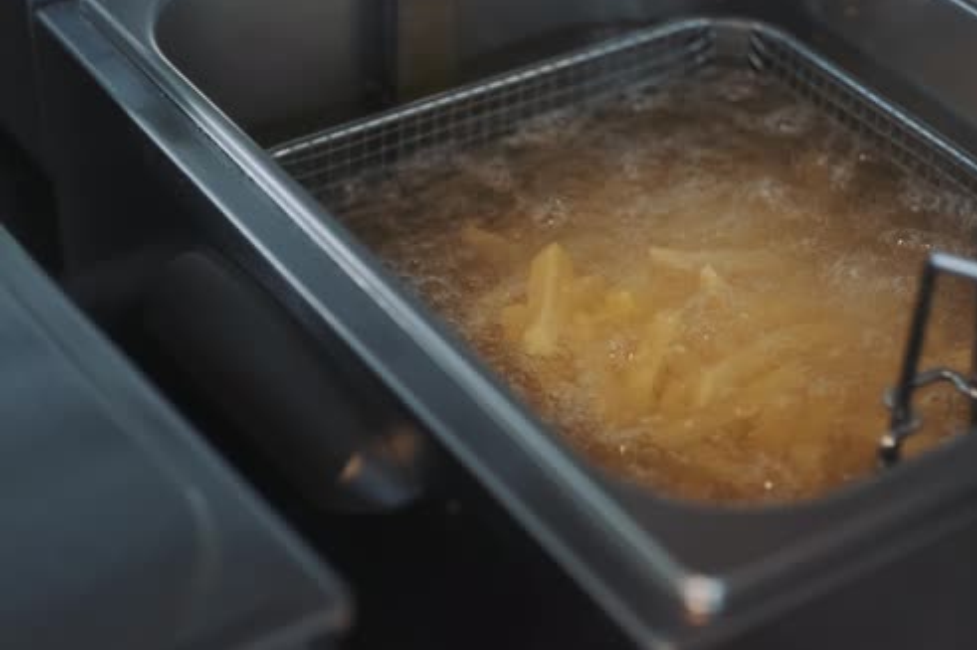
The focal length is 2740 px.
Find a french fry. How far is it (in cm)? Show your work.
Location: (548, 299)
Opposite edges: (538, 354), (556, 243)
Span in the image = √((556 - 538)² + (354 - 243)²) = 112 px
Actual span ≈ 4.2 cm
Depth = focal length × actual span / span in the image = 2740 × 4.2 / 112 = 102.8 cm
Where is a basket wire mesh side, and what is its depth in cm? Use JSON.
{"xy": [649, 66], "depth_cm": 117.2}
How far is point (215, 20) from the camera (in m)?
1.086
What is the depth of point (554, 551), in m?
0.856
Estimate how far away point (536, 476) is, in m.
0.870
